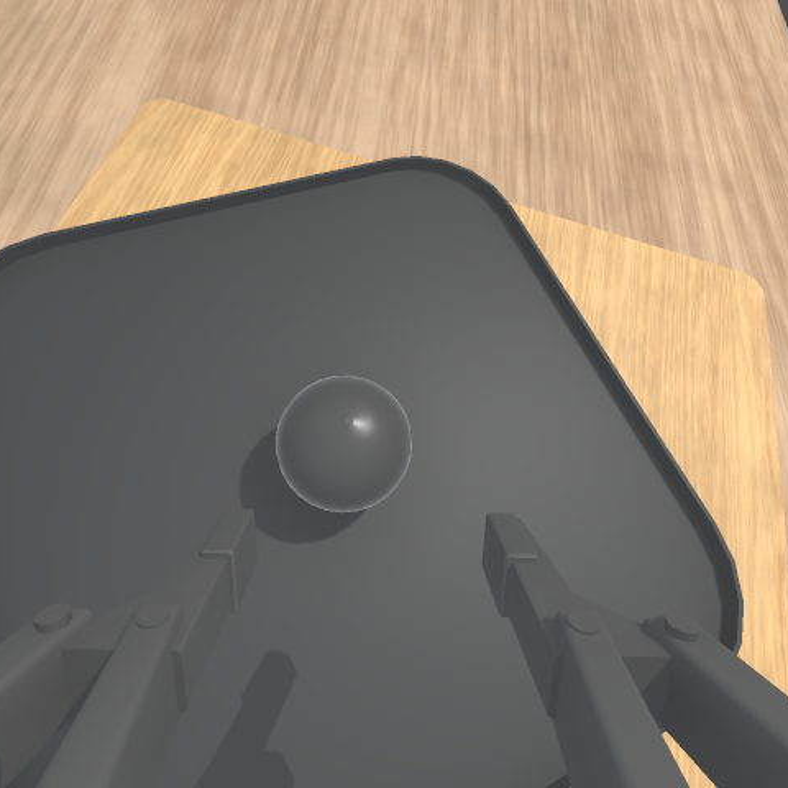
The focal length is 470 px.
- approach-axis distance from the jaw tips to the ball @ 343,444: 6 cm.
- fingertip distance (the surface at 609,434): 19 cm.
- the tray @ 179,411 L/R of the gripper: Left.
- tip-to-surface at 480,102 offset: Right 8 cm, then up 18 cm, then forward 29 cm.
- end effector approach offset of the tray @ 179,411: 12 cm.
